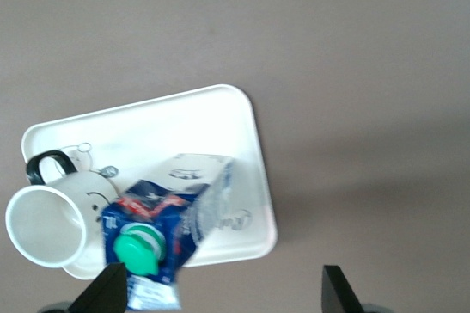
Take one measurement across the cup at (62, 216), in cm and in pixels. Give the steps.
Actual size ~ 11.4 cm
Edge pixels: (45, 266), (78, 171)
Apparent size = sqrt((78 - 45)**2 + (266 - 171)**2) = 101 px
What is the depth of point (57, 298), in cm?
48.4
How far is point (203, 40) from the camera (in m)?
0.387
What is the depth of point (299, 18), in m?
0.370
